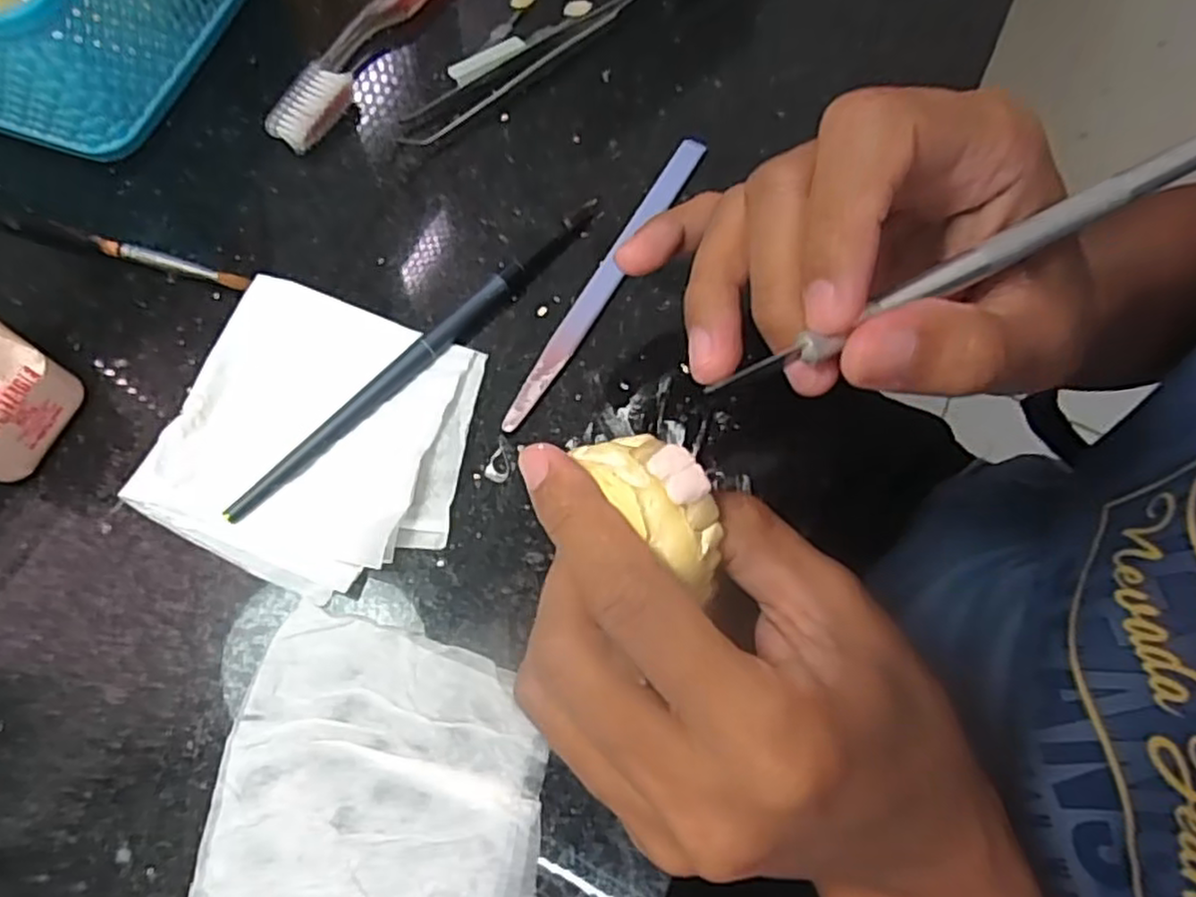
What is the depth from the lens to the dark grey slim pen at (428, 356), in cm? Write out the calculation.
Edges: (224, 519), (598, 209)
Physical size across the view ≈ 16.6 cm
Size in pixels = √((598 − 224)² + (519 − 209)²) = 486 px
Focal length ≈ 720 px
Depth = focal length × physical size / size in pixels = 720 × 16.6 / 486 = 24.6 cm
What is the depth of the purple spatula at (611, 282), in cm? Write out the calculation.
Edges: (698, 141), (504, 433)
Physical size across the view ≈ 12.7 cm
Size in pixels = √((698 − 504)² + (433 − 141)²) = 351 px
Depth = focal length × physical size / size in pixels = 720 × 12.7 / 351 = 26.1 cm
